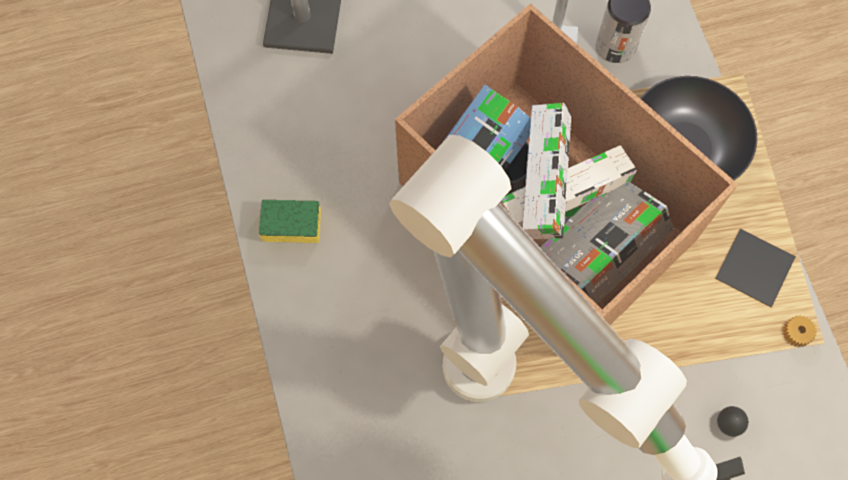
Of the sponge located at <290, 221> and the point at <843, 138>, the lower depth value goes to the sponge located at <290, 221>.
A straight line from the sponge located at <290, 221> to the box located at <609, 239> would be 47 centimetres long.
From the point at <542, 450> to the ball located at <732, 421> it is 27 centimetres.
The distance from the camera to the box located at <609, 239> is 143 centimetres.
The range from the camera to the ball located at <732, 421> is 142 centimetres.
